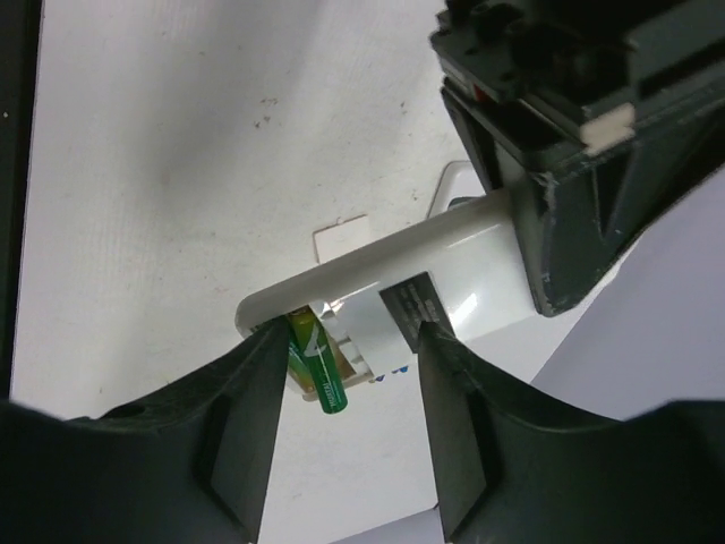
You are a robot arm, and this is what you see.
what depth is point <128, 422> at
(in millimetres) 60 millimetres
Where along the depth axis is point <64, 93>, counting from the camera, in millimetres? 225 millimetres
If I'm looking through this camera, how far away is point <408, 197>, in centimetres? 37.6 centimetres
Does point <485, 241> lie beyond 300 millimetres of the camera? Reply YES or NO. NO
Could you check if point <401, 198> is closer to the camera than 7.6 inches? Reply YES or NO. NO
